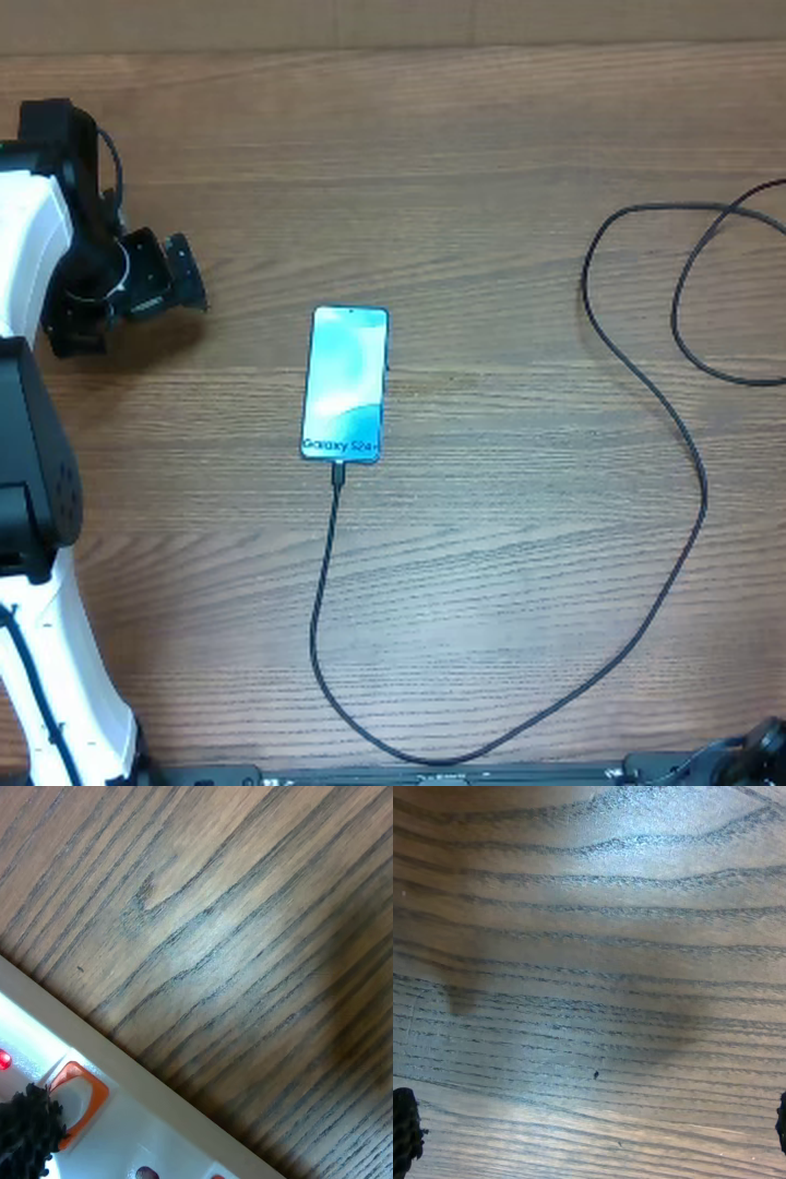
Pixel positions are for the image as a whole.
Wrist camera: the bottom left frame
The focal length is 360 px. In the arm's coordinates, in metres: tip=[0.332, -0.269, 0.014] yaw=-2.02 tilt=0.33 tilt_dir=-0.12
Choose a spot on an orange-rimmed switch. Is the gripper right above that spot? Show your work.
Orange-rimmed switch: pixel (80, 1097)
Going straight down, the gripper lands at: (245, 1077)
Offset right in the image ≈ -0.047 m
Offset up in the image ≈ 0.000 m
Image right, in the arm's axes = (cos(yaw), sin(yaw)) = (cos(-2.02), sin(-2.02)) = (-0.434, -0.901)
Image up, in the arm's axes = (-sin(yaw), cos(yaw)) = (0.901, -0.434)
Move = offset right * image right + offset up * image up = -0.047 * (-0.434, -0.901) + 0.000 * (0.901, -0.434) = (0.020, 0.042) m
Goal = tip + move = (0.332, -0.269) + (0.020, 0.042) = (0.352, -0.227) m
Length of the move = sqrt(0.020^2 + 0.042^2) = 0.047 m
Lined up (within 0.02 m)? 0.047 >= 0.02, so no
